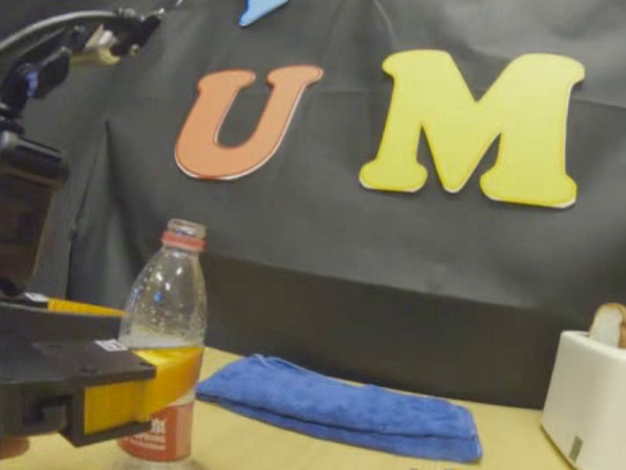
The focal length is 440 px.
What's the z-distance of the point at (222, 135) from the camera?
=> Approx. 859 millimeters
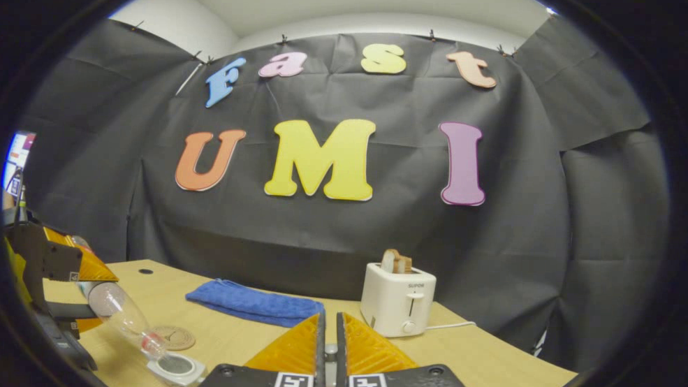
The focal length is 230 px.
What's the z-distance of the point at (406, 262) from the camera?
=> Approx. 483 millimeters
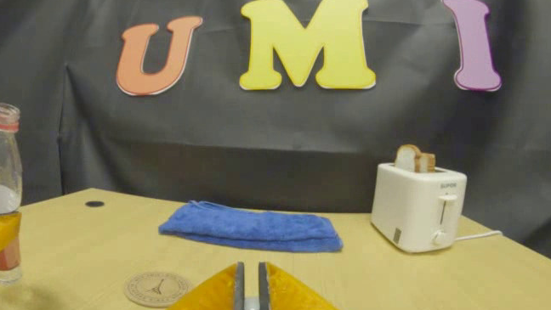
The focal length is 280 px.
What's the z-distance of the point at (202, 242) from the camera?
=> Approx. 483 millimeters
